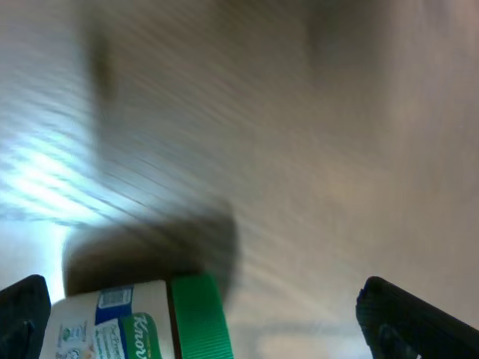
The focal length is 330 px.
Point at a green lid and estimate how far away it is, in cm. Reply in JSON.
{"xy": [202, 325], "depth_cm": 14.3}
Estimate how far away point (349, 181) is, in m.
0.19
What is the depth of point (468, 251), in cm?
23.0
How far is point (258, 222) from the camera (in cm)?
19.1
